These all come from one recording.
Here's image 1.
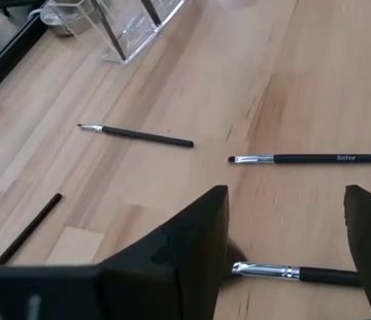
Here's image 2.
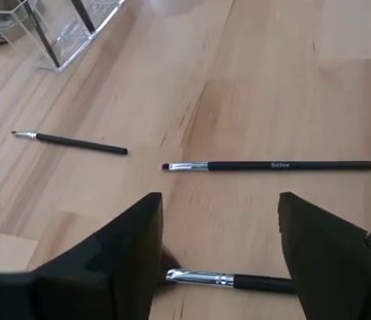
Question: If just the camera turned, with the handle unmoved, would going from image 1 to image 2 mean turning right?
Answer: yes

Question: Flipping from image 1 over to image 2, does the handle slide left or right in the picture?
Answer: left

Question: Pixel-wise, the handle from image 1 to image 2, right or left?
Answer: left

